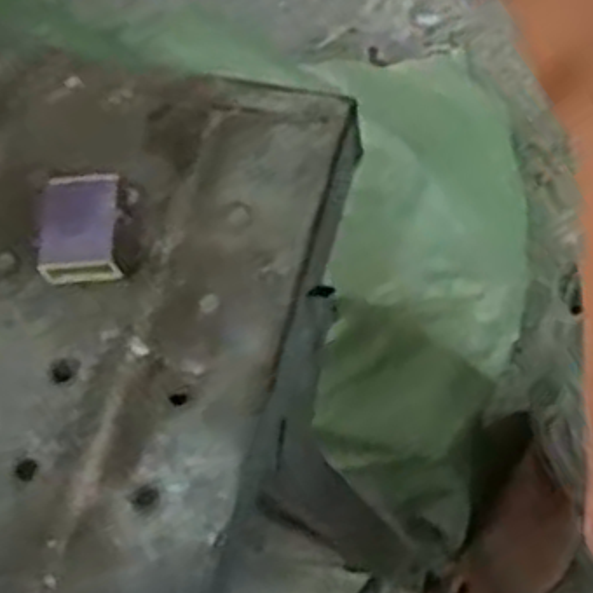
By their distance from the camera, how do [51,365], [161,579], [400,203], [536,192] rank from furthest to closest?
[536,192]
[400,203]
[51,365]
[161,579]

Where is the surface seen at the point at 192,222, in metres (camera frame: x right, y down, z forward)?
(-0.053, -0.038, 0.591)

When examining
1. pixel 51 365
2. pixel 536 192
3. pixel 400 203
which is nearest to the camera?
pixel 51 365

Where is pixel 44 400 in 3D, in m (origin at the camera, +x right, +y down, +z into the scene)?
(-0.121, 0.050, 0.562)

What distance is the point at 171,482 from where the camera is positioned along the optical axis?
0.53 m

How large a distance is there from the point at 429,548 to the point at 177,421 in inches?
25.46

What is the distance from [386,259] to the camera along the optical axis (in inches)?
42.25

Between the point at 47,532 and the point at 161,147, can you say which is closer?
the point at 47,532

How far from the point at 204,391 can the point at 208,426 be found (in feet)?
0.06

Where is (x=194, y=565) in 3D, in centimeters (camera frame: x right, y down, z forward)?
(-4.5, 12.0, 51.6)

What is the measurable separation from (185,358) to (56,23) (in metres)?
0.92

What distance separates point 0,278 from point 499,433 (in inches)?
28.67

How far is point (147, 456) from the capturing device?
54.0cm

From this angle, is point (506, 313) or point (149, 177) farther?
point (506, 313)

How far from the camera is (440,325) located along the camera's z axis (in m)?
1.09

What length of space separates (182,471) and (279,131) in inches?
7.49

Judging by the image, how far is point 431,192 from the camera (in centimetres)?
110.2

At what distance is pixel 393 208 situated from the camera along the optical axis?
1.08 m

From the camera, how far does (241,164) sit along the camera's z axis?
61.0 cm

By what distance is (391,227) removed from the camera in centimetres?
108.2

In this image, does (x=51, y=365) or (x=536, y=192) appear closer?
(x=51, y=365)

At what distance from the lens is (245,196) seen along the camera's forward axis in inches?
23.71

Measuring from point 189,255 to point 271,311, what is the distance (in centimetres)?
5.4
